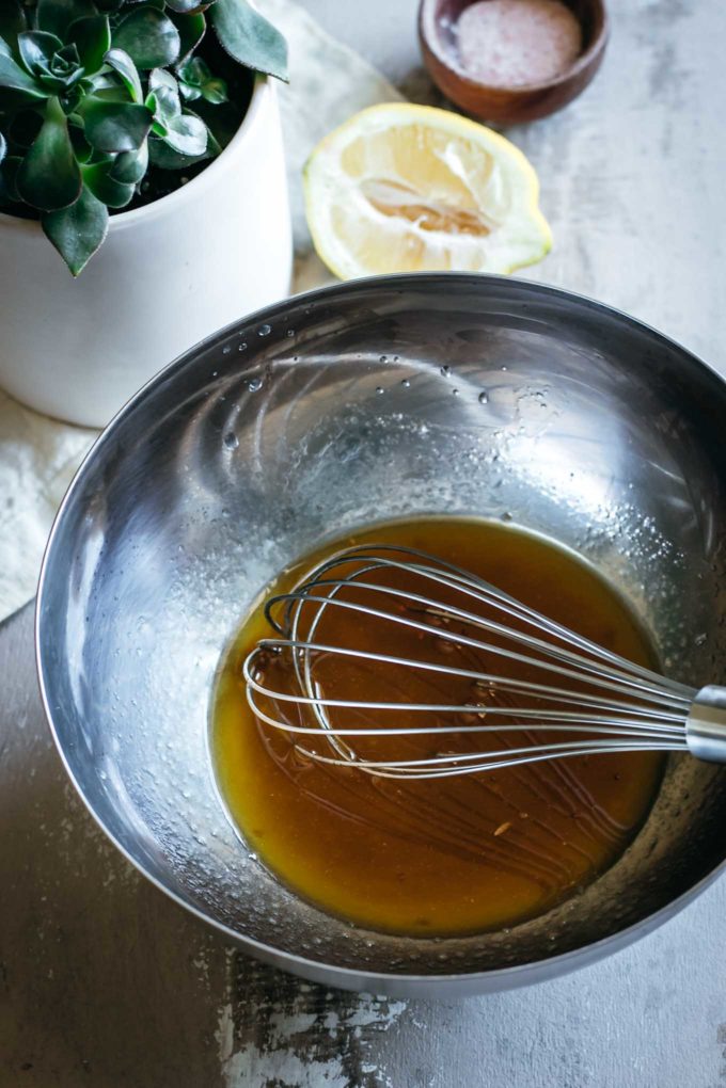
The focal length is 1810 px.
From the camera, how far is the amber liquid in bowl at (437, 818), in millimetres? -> 492 mm.
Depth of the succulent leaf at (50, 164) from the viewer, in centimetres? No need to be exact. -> 45 cm.
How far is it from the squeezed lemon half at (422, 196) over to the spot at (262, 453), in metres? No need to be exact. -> 0.10 m.
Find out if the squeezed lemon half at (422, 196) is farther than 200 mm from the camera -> Yes.
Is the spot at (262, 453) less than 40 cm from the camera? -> No.
